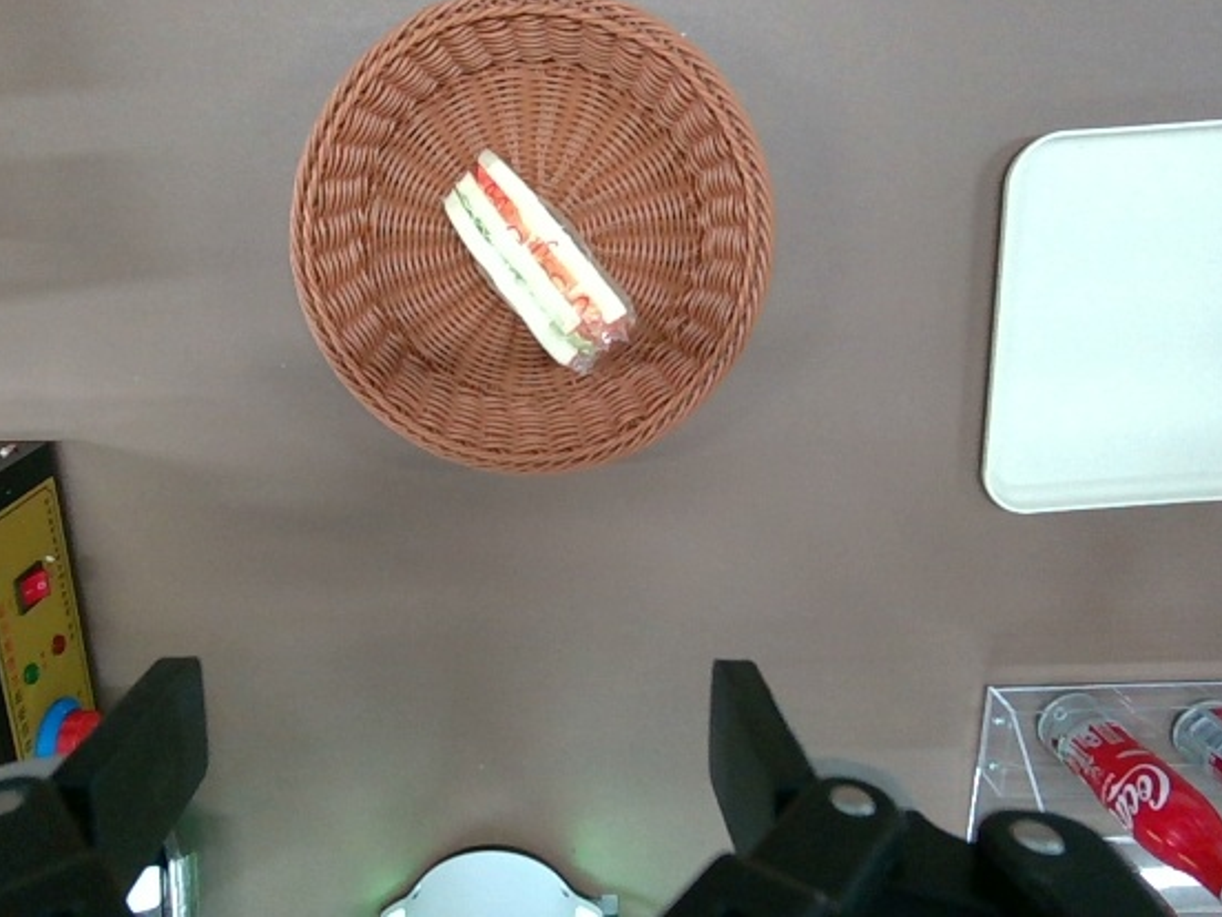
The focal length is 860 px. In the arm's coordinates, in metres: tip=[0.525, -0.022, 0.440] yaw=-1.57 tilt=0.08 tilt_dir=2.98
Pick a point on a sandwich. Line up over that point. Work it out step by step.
Sandwich: at (539, 264)
Where the gripper would land: (513, 324)
Error right in the image ~ 0.017 m
Error up in the image ~ 0.046 m
Image right, in the arm's axes = (cos(yaw), sin(yaw)) = (cos(-1.57), sin(-1.57)) = (0.001, -1.000)
Image up, in the arm's axes = (-sin(yaw), cos(yaw)) = (1.000, 0.001)
Move = error right * image right + error up * image up = 0.017 * (0.001, -1.000) + 0.046 * (1.000, 0.001) = (0.046, -0.017) m
Goal = tip + move = (0.525, -0.022) + (0.046, -0.017) = (0.571, -0.039) m
Length of the move = sqrt(0.046**2 + (-0.017)**2) = 0.049 m
Lined up to begin with (within 0.02 m)? 0.049 >= 0.02, so no
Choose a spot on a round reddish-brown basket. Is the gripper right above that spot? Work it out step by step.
Round reddish-brown basket: at (368, 342)
Where the gripper would land: (513, 324)
Error right in the image ~ -0.094 m
Error up in the image ~ -0.008 m
Image right, in the arm's axes = (cos(yaw), sin(yaw)) = (cos(-1.57), sin(-1.57)) = (0.001, -1.000)
Image up, in the arm's axes = (-sin(yaw), cos(yaw)) = (1.000, 0.001)
Move = error right * image right + error up * image up = -0.094 * (0.001, -1.000) + (-0.008) * (1.000, 0.001) = (-0.008, 0.094) m
Goal = tip + move = (0.525, -0.022) + (-0.008, 0.094) = (0.517, 0.072) m
Length of the move = sqrt((-0.008)**2 + 0.094**2) = 0.094 m
Lined up (within 0.02 m)? 0.094 >= 0.02, so no
